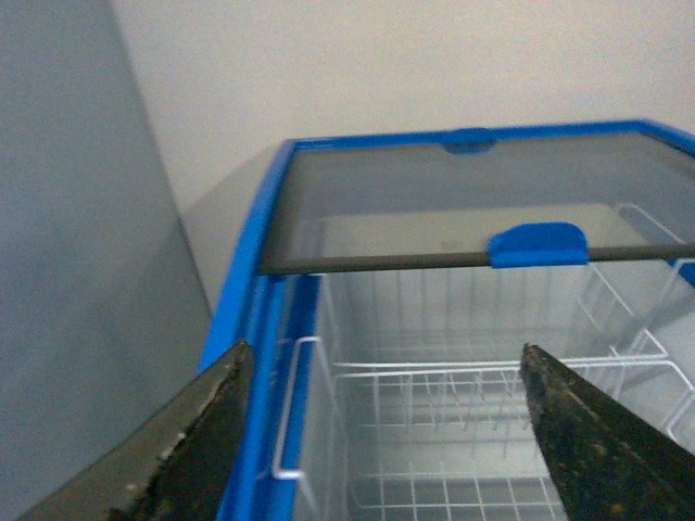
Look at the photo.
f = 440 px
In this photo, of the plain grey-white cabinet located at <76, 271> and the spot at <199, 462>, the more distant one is the plain grey-white cabinet located at <76, 271>.
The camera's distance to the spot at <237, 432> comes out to 9.0 centimetres.
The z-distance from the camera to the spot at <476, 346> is 76.1 centimetres.
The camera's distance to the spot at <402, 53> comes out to 61.0 centimetres.
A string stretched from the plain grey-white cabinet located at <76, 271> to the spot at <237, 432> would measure 53.1 centimetres.
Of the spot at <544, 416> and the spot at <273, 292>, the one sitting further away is the spot at <273, 292>.
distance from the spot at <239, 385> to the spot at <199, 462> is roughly 1.8 centimetres
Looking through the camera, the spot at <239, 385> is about 8.9 centimetres away.
